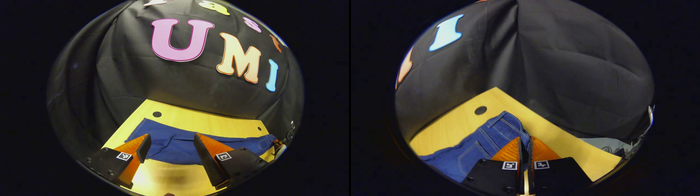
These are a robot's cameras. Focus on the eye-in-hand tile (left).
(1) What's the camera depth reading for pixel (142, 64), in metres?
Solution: Approximately 0.451 m.
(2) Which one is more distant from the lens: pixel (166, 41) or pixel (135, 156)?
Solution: Pixel (166, 41).
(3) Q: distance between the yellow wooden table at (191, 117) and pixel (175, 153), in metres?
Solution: Approximately 0.283 m.
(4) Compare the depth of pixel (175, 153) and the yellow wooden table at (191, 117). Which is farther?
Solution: The yellow wooden table at (191, 117).
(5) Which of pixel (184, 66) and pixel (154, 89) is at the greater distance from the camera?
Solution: Pixel (154, 89).
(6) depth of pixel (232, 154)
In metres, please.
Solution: Approximately 0.059 m.
